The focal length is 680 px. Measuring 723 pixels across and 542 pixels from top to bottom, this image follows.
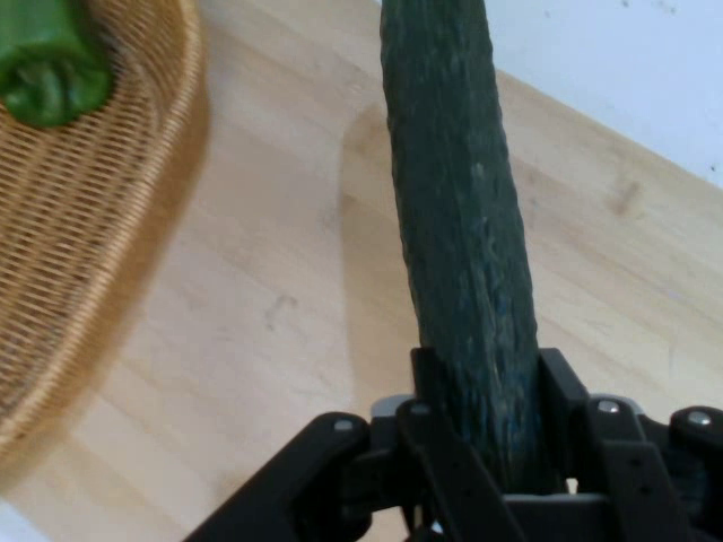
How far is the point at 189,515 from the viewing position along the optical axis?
13.81 inches

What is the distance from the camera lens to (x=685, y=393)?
34.8 cm

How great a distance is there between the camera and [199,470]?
357 millimetres

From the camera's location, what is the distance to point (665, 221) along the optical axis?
1.242ft

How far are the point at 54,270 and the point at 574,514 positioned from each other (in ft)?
1.112

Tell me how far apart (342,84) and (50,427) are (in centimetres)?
26.0

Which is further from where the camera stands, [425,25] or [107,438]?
[107,438]

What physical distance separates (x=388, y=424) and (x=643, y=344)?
0.255m

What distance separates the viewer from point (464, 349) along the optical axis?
166mm

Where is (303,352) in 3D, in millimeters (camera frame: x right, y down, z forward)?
(-32, 45, 372)

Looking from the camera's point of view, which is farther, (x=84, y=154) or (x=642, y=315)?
(x=84, y=154)

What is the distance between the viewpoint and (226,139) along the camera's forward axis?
0.419 metres

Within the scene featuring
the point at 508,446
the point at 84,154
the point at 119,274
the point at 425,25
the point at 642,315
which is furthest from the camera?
the point at 84,154

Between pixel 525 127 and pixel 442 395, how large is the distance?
0.292 meters

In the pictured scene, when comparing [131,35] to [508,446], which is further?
[131,35]

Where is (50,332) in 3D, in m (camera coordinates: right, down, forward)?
(-0.166, 0.033, 0.367)

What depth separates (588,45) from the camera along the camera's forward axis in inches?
16.53

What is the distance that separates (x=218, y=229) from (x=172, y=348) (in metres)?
0.073

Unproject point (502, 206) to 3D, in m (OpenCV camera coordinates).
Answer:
(0.036, -0.017, 0.177)

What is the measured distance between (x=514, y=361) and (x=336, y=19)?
0.339m

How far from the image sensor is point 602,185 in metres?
0.389

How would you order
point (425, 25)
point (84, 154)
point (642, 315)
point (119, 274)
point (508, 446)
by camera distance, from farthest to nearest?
point (84, 154)
point (642, 315)
point (119, 274)
point (425, 25)
point (508, 446)

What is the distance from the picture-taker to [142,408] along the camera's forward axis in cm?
37.0
